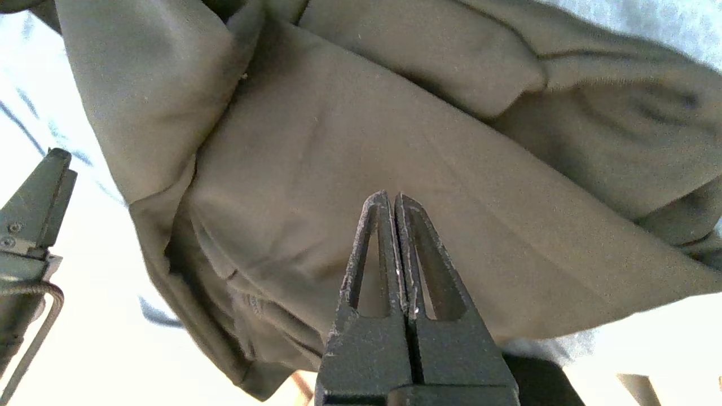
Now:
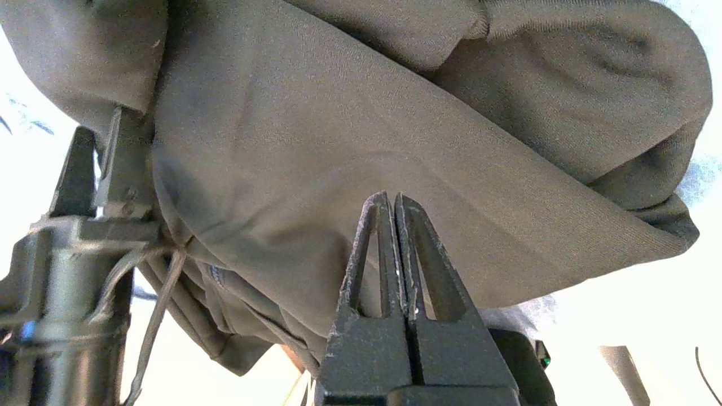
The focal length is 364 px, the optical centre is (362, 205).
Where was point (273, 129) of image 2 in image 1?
[336, 169]
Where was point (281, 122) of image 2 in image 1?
[344, 162]
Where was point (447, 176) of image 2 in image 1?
[502, 214]
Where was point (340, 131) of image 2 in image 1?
[400, 170]
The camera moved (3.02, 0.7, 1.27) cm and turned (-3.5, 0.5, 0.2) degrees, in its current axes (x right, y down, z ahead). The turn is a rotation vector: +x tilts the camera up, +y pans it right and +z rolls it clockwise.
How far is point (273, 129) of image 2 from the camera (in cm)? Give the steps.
Match in image 1: (336, 169)
Lens distortion: small
Corrected for the turn = (336, 169) rotated by (3.5, -0.5, -0.2) degrees = (332, 146)
Parallax in x = 332 - 273 = 59 px
Pixels from centre = 332 - 362 = -30 px
Depth = (focal length * move right - pixels from centre * move ahead) / parallax = (364 * 3.02 - (-30) * 1.27) / 59 = (1099.28 - (-38.1)) / 59 = 1137.38 / 59 = 19.3 cm
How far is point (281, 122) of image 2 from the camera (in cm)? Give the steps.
Match in image 1: (344, 162)
Lens distortion: small
Corrected for the turn = (344, 162) rotated by (3.5, -0.5, -0.2) degrees = (340, 139)
Parallax in x = 340 - 281 = 59 px
Pixels from centre = 340 - 362 = -22 px
Depth = (focal length * move right - pixels from centre * move ahead) / parallax = (364 * 3.02 - (-22) * 1.27) / 59 = (1099.28 - (-27.94)) / 59 = 1127.22 / 59 = 19.1 cm
